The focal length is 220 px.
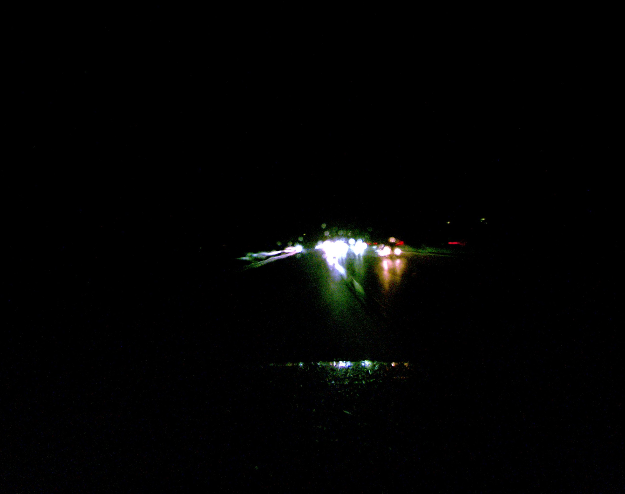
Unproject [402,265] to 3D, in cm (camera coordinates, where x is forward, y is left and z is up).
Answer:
(1556, -630, -115)

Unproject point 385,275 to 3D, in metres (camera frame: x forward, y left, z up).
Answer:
(11.20, -3.67, -1.30)

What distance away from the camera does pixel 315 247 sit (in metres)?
78.9

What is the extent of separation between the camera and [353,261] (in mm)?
20451

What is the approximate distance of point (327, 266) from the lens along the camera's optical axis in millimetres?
16385

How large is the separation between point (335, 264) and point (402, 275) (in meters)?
7.48

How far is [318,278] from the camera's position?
430 inches

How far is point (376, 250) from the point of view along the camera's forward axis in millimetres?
25803

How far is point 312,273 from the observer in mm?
12658

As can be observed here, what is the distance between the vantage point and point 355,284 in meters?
9.06

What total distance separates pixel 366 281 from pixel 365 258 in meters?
14.8

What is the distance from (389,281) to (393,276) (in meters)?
1.24

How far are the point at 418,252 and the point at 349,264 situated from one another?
1830cm

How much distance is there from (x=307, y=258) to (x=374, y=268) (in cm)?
1314

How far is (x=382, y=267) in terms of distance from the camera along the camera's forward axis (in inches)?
596

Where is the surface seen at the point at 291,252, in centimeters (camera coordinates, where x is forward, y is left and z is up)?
(2922, 297, -46)

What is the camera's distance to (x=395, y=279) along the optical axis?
10.00 metres

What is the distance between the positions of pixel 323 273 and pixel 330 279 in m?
2.01
